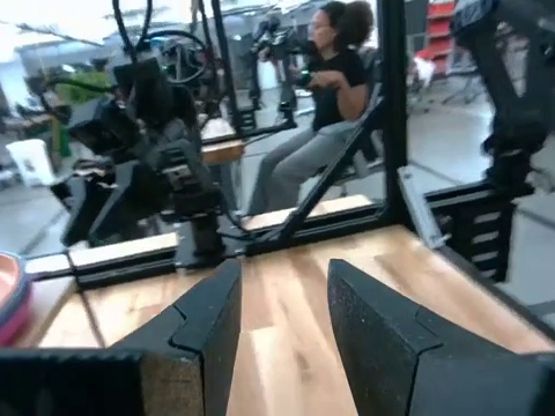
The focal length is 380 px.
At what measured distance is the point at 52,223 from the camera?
3.146m

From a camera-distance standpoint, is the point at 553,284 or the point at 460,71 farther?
the point at 460,71

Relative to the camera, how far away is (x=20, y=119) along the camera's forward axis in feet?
13.505

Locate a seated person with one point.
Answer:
(328, 81)

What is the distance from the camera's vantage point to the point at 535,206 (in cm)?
261.0

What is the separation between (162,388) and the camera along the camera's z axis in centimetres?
3.7

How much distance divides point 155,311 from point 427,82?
5425 millimetres

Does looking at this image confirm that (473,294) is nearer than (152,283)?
Yes

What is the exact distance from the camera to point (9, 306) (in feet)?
0.949

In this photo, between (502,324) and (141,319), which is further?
(141,319)

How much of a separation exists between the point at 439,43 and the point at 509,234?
516.0cm

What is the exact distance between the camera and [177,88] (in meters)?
0.451

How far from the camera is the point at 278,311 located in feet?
1.723

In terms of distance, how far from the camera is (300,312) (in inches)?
20.34

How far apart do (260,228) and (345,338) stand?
2.120ft

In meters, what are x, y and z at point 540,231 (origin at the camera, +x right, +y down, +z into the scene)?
(1.561, 0.141, 2.303)

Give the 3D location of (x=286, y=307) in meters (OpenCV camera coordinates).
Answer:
(0.011, 0.142, 0.531)

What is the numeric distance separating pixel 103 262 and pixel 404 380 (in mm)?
725
